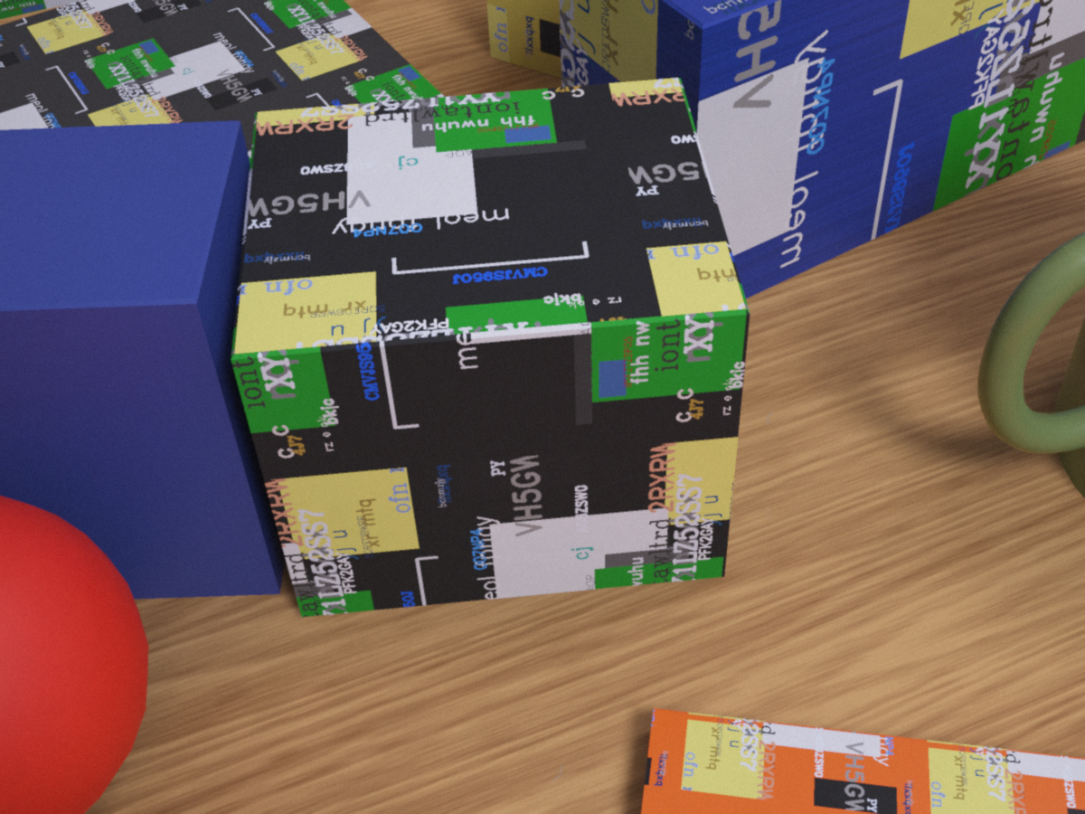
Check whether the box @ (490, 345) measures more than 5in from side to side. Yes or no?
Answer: No
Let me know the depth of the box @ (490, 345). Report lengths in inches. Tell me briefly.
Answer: The image puts the box @ (490, 345) at a depth of 10.8in.
